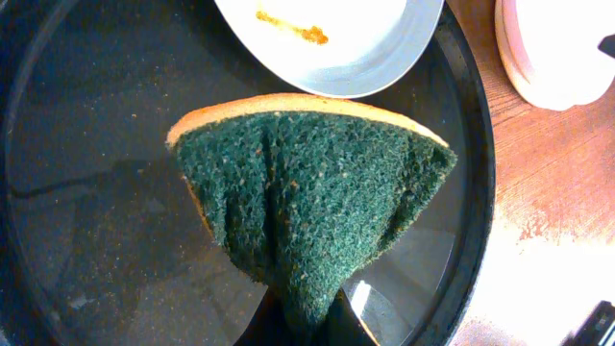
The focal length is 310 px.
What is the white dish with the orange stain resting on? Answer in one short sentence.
The white dish is resting on a round black tray.
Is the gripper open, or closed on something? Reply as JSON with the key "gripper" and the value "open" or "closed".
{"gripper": "closed"}
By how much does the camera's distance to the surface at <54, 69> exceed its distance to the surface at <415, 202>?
7.1 centimeters.
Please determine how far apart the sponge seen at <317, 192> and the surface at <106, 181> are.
13.8 centimeters.
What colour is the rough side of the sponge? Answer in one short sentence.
The rough side of the sponge is dark green.
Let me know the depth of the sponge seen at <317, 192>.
7.1 centimeters.
